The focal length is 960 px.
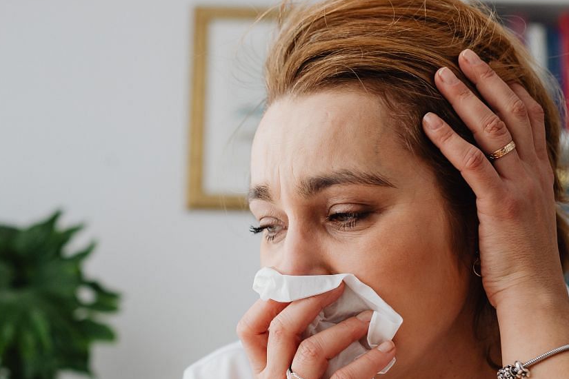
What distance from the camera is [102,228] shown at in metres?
2.65

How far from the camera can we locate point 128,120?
276 centimetres

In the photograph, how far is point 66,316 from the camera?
217 centimetres

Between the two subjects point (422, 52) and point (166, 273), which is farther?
point (166, 273)

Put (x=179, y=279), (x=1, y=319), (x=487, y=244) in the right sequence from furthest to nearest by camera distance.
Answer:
(x=179, y=279), (x=1, y=319), (x=487, y=244)

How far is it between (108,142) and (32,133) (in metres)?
0.22

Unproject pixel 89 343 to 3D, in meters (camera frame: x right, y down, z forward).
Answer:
(-0.45, 0.36, 2.18)

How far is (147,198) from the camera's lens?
269 centimetres

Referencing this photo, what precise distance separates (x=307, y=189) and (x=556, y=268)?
258mm

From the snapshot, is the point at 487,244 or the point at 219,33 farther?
the point at 219,33

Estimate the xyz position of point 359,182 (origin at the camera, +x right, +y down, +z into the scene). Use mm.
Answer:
(75, -7, 1013)

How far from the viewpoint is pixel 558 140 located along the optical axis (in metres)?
1.25

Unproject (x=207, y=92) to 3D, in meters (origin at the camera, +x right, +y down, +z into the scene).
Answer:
(-0.22, -0.28, 2.78)

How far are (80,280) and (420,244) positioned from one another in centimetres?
136

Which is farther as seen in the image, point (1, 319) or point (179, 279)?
point (179, 279)

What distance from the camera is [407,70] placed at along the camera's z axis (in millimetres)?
1097

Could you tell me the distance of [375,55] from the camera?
1113 mm

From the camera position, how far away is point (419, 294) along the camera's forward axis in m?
1.02

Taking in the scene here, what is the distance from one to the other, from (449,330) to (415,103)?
256 millimetres

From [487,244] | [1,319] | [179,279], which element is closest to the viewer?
[487,244]

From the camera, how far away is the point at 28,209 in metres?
2.66

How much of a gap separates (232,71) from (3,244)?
0.88 m

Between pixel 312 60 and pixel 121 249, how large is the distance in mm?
1597
